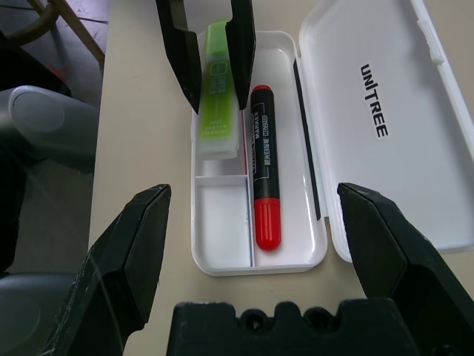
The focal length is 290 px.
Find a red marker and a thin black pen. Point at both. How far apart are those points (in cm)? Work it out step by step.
Red marker: pixel (264, 185), depth ≈ 19.5 cm
Thin black pen: pixel (309, 157), depth ≈ 21.1 cm
Offset in the image plane ≈ 4.0 cm
Depth offset = 21.1 - 19.5 = 1.6 cm
Total distance = √(offset in the image plane² + depth offset²) = √(4.0² + 1.6²) = 4.3 cm
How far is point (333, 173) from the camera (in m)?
0.20
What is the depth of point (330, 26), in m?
0.22
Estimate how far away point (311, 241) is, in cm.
19.0
